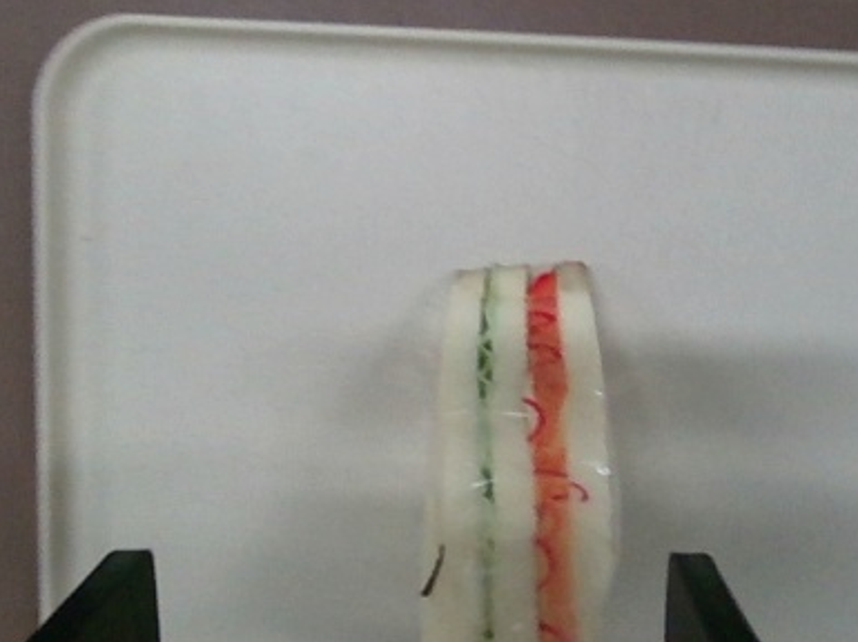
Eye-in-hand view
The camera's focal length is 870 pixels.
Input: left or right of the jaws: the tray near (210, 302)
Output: left
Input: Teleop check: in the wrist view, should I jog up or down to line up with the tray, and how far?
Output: 2.3 cm up
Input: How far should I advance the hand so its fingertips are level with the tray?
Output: around 15.2 cm
